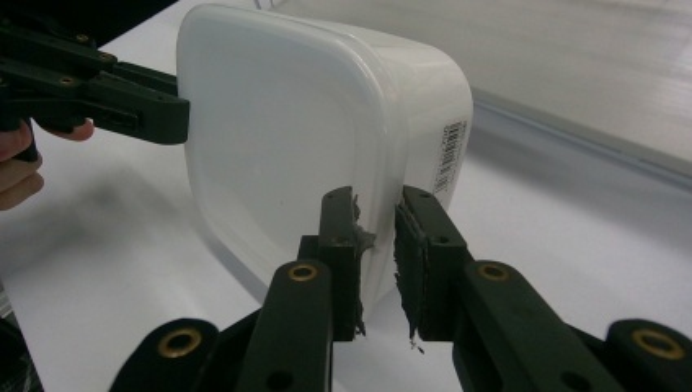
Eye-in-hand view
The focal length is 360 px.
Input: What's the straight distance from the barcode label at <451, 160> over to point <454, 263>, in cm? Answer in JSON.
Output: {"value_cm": 7.2}
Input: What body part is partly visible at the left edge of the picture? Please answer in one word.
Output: Hand
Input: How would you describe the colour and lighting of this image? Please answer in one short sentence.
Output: The image is rather muted and greyish, with soft shadows on the pale surface.
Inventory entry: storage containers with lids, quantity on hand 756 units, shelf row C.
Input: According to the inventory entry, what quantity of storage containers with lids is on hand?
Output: 756 units
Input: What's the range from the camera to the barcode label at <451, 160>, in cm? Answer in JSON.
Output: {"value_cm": 13.8}
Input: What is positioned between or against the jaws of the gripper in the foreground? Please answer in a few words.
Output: The edge of a white plastic container
